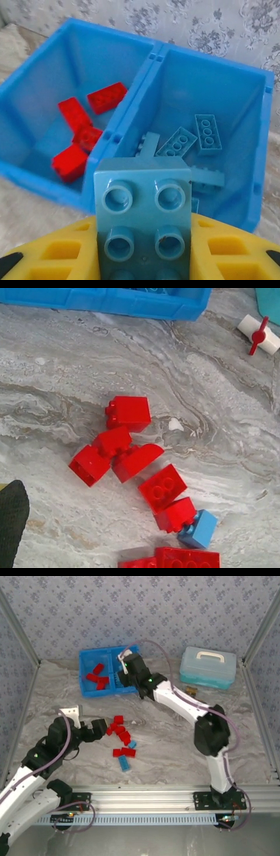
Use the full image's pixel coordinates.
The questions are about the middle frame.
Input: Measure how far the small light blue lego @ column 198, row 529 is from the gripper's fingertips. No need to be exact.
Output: 22 centimeters
